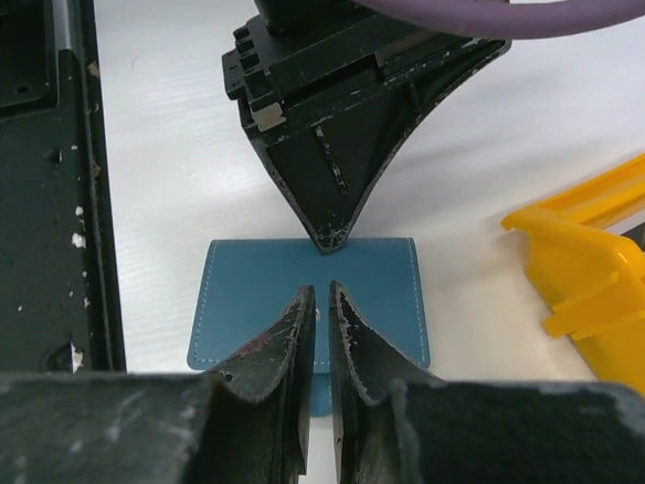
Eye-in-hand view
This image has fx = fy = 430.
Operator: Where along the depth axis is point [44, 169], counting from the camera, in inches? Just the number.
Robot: 10.0
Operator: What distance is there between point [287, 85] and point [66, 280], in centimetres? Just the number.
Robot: 16.8
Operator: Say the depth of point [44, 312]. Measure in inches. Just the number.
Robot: 8.7
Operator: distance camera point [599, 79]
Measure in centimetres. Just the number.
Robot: 28.6
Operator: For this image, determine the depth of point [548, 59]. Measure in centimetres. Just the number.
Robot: 29.2
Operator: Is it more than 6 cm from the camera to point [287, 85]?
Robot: yes
